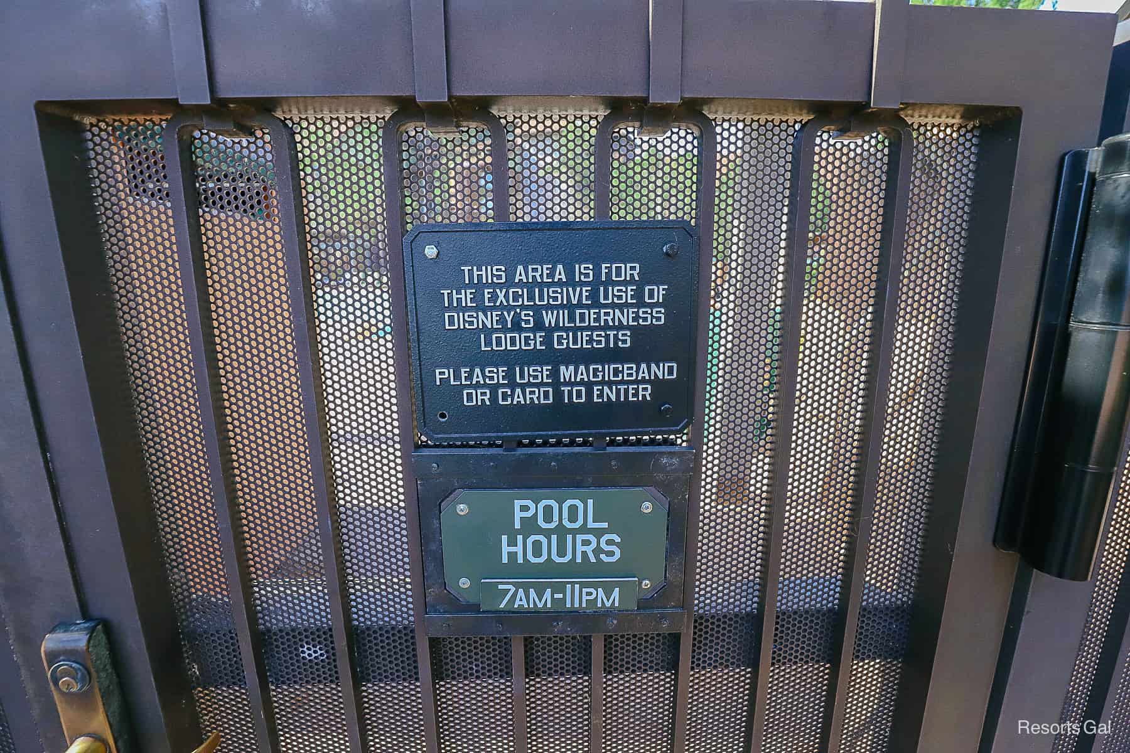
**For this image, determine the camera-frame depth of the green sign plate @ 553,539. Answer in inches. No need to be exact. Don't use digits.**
Twenty-seven inches

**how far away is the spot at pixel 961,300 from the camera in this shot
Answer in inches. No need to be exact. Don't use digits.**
Twenty-seven inches

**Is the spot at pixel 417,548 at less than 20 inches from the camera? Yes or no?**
No

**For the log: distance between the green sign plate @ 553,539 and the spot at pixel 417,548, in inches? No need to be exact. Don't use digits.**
Six inches

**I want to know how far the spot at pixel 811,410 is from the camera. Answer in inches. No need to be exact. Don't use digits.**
Twenty-seven inches

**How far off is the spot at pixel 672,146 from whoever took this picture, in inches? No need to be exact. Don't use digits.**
Twenty-five inches

